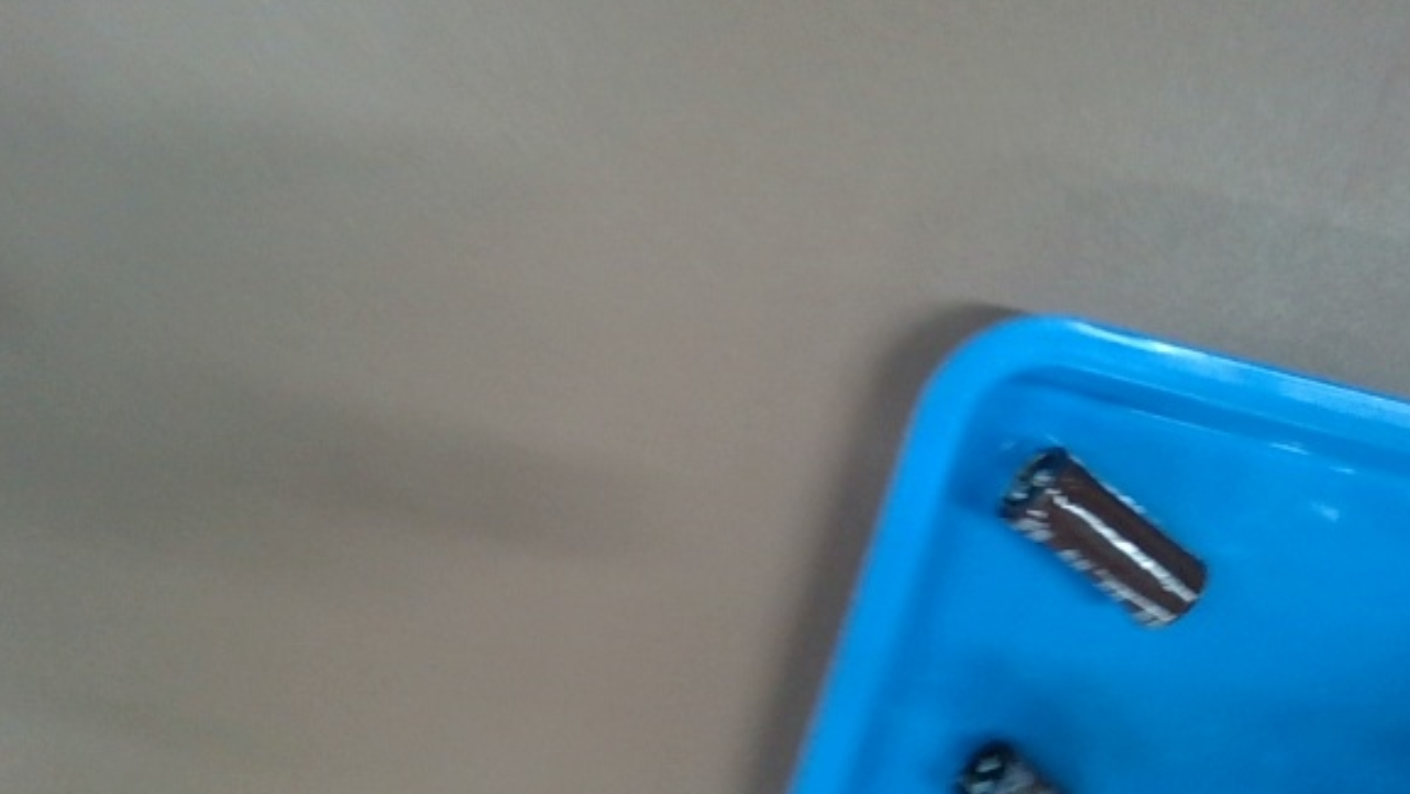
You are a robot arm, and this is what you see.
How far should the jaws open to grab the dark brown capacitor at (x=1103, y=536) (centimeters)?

2.6 centimeters

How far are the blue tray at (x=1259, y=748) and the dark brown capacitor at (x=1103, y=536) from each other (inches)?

Close to 4.7 inches.

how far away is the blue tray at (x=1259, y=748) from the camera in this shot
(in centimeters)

Roughly 33.6 centimeters from the viewpoint.

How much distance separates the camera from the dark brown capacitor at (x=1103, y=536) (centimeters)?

I'd estimate 28.8 centimeters.

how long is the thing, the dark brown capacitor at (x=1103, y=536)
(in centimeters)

My estimate is 6.7 centimeters.

